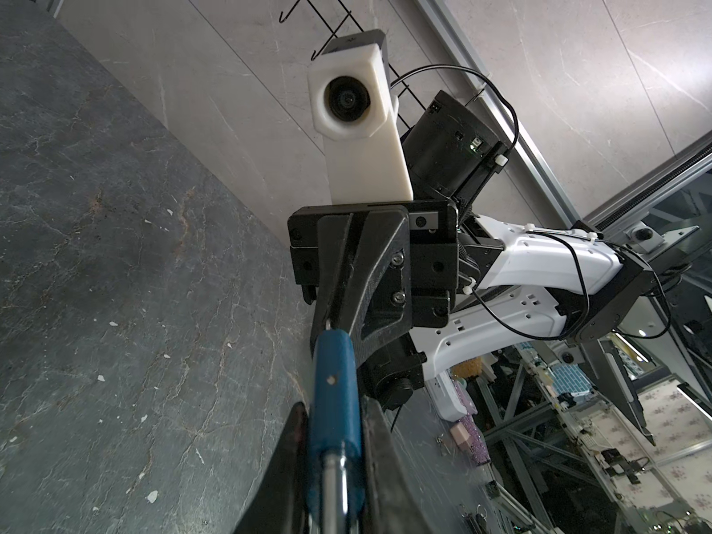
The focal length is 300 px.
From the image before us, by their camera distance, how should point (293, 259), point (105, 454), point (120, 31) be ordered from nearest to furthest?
1. point (293, 259)
2. point (105, 454)
3. point (120, 31)

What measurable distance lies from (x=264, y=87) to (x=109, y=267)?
1.397ft

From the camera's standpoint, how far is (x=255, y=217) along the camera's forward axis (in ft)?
1.97

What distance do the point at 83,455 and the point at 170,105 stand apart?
589 millimetres

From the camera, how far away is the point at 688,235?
60.1cm

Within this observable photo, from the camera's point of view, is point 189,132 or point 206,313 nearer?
point 206,313

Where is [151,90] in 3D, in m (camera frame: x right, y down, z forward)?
(-0.405, -0.327, 0.550)

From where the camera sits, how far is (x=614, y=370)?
58.6 centimetres

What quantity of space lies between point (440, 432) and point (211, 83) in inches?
32.78

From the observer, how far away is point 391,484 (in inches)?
2.66

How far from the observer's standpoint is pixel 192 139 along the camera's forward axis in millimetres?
591

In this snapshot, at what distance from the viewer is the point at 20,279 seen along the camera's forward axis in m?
0.23

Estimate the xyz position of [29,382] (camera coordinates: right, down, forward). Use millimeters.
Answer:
(-236, 77, 204)

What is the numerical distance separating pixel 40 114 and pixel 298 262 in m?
0.41

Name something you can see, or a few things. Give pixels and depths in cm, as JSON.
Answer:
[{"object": "chrome shackle", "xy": [333, 480], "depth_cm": 6.5}]

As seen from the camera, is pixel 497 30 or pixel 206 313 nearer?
pixel 206 313

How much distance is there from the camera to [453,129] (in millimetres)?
212

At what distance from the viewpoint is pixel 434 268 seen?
0.18m
